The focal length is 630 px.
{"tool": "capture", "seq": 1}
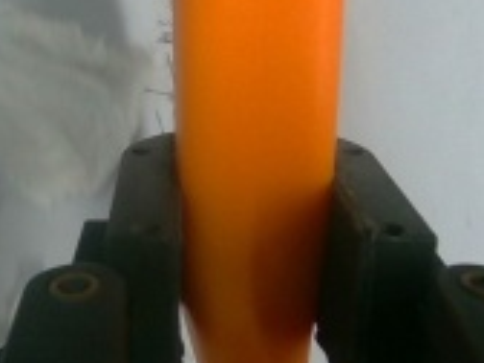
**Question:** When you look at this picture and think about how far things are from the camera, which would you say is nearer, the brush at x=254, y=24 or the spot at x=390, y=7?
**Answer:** The brush at x=254, y=24

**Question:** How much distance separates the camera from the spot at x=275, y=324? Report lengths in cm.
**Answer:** 9.2 centimetres

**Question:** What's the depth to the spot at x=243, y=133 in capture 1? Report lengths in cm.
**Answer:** 8.3 centimetres

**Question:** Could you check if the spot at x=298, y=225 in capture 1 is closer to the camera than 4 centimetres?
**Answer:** No

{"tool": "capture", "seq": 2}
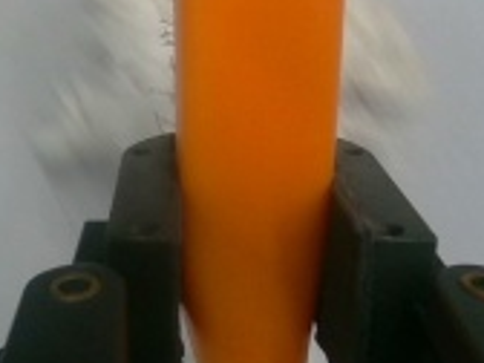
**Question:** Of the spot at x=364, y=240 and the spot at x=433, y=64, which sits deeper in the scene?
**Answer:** The spot at x=433, y=64

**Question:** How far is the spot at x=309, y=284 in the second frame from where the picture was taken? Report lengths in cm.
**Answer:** 9.3 centimetres

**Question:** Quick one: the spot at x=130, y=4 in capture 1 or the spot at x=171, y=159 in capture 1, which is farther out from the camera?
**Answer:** The spot at x=130, y=4 in capture 1

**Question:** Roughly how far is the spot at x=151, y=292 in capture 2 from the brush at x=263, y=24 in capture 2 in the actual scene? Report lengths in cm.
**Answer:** 3.7 centimetres

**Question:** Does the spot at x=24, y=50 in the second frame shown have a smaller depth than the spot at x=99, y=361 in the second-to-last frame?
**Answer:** No

